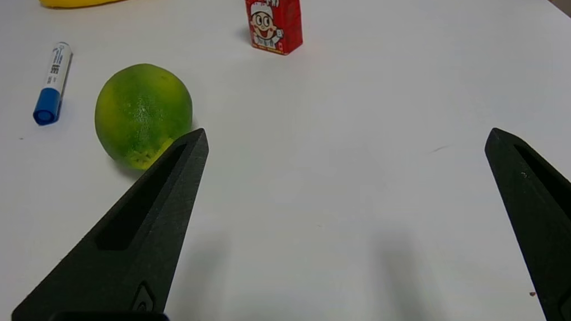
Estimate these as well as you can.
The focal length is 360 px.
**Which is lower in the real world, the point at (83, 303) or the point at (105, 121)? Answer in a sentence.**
The point at (105, 121) is lower.

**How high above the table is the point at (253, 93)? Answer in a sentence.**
Its height is 0.000 metres.

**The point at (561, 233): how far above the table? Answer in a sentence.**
Its height is 0.117 metres.

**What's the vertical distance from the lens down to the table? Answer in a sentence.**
It's 0.185 metres up.

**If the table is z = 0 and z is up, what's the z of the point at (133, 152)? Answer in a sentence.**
Its height is 0.035 metres.

